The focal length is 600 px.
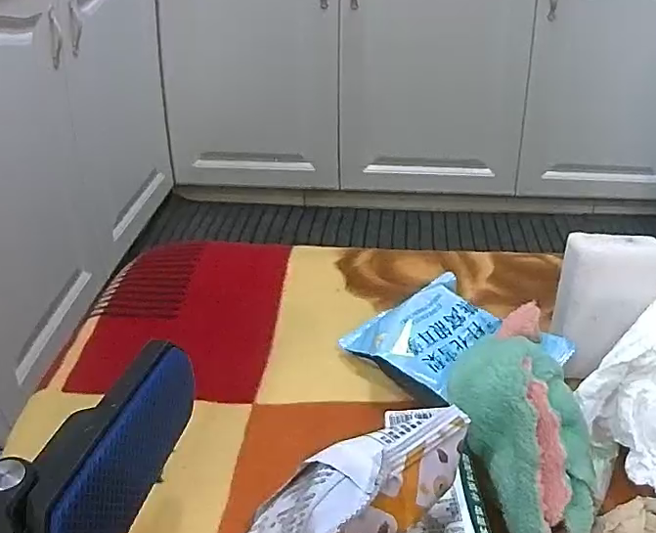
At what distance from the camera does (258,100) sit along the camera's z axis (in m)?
1.445

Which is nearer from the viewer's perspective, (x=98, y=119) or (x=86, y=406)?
(x=86, y=406)

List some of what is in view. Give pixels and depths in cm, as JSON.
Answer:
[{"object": "green plush toy", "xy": [533, 447], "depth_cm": 22.9}, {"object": "snack bag", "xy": [347, 501], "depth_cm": 17.3}, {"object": "desk", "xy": [259, 330], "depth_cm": 40.6}]

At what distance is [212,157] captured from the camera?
1554mm

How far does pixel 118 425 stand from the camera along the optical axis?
0.092 metres

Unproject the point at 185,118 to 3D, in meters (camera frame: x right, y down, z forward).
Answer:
(-0.379, -0.368, 1.500)

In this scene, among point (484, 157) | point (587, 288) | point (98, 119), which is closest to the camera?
point (587, 288)

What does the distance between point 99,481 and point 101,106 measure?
1.192 m

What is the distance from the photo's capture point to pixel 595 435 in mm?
269

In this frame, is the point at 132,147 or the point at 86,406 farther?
the point at 132,147

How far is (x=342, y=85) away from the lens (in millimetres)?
1396

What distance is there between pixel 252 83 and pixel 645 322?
1274 millimetres

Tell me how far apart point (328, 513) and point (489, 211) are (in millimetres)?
1447

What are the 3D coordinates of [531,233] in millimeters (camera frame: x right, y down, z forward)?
(508, -79, 1447)

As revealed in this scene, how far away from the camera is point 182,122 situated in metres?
1.505

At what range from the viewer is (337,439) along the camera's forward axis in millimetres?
326

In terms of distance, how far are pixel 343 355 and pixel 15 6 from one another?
2.581 ft

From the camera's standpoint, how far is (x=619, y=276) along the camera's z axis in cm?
30.3
